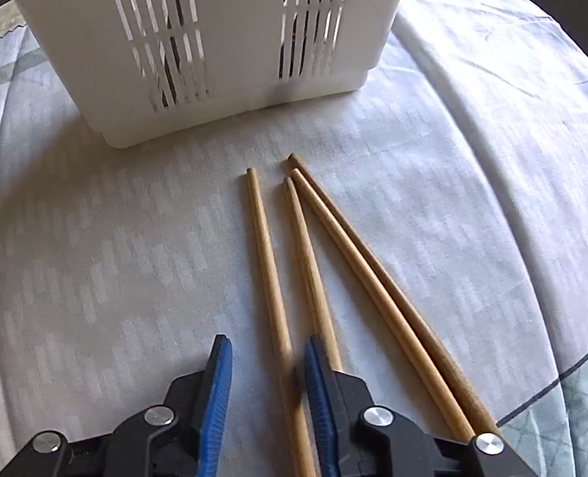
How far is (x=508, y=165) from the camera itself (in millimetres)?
167

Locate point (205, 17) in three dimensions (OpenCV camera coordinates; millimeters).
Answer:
(-28, -74, 105)

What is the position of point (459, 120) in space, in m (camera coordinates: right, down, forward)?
(0.088, -0.063, 0.175)

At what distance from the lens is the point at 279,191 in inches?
5.92

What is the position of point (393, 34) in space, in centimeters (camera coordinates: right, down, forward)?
(6.3, -12.6, 19.7)

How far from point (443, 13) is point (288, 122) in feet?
0.540

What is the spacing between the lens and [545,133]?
18.1 cm

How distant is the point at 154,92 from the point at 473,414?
0.175 meters

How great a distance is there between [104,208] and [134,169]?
0.022 meters

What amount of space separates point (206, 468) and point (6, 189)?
0.165 metres

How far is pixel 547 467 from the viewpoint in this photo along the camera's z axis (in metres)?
0.114

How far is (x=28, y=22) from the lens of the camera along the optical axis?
0.077 meters

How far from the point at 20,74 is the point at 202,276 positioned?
19.1 centimetres

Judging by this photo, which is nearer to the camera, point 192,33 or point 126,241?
point 192,33

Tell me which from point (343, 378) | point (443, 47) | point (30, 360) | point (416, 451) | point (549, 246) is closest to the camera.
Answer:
point (416, 451)

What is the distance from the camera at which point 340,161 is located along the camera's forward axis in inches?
6.23

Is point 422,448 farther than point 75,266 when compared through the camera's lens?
No

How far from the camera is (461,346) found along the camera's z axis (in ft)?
0.435

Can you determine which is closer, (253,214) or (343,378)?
(343,378)

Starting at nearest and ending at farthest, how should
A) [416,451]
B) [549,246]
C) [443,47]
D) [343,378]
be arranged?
1. [416,451]
2. [343,378]
3. [549,246]
4. [443,47]

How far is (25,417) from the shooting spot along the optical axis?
0.351ft

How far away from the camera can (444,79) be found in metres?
0.185

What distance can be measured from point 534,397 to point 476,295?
0.183 ft
